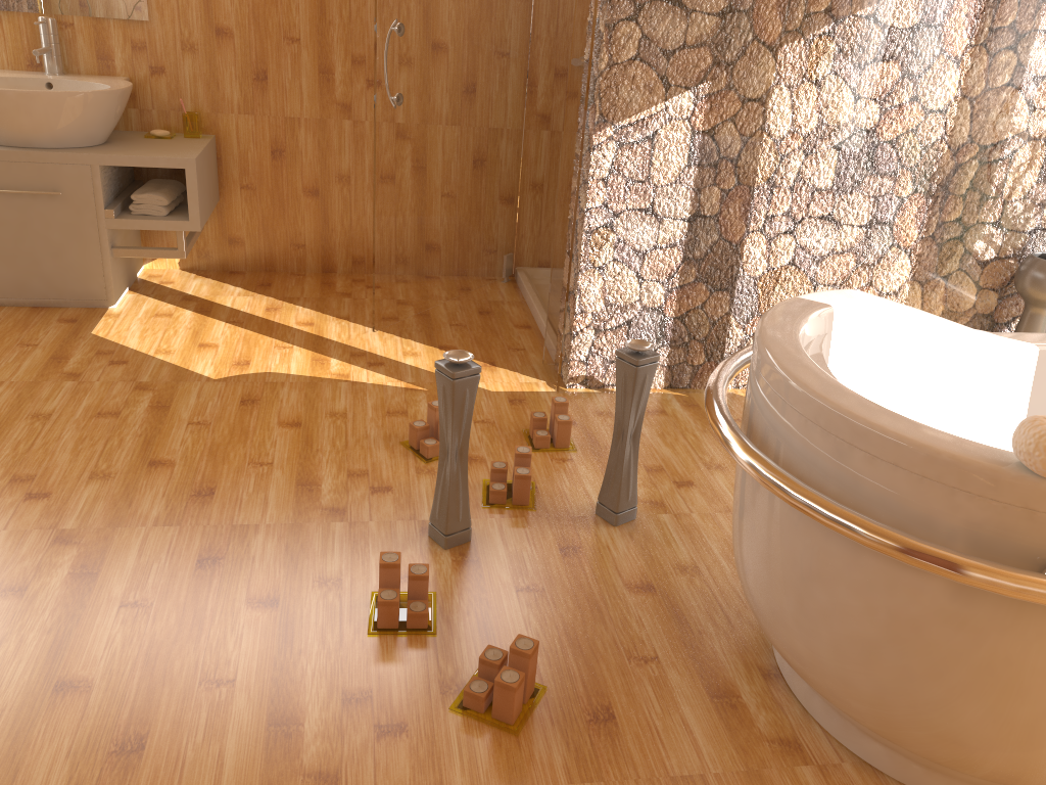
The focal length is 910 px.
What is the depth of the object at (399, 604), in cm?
189.6
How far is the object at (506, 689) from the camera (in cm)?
169.1
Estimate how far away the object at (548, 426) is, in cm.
266.8
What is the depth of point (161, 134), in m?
3.546
